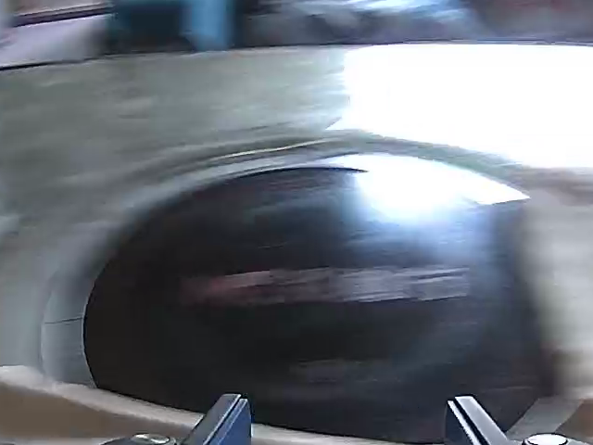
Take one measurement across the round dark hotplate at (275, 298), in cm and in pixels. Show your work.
Physical size ≈ 19.3 cm
Endpoints: (88, 298), (527, 298)
Size in the image = 527 - 88 = 439 px
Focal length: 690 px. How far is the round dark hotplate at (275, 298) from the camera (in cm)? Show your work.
Depth = focal length × physical size / size in the image = 690 × 19.3 / 439 = 30.3 cm
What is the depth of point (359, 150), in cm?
41.4
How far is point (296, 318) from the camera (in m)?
0.282
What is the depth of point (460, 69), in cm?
53.7
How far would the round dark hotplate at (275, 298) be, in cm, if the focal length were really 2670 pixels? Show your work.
Depth = focal length × physical size / size in the image = 2670 × 19.3 / 439 = 117.4 cm
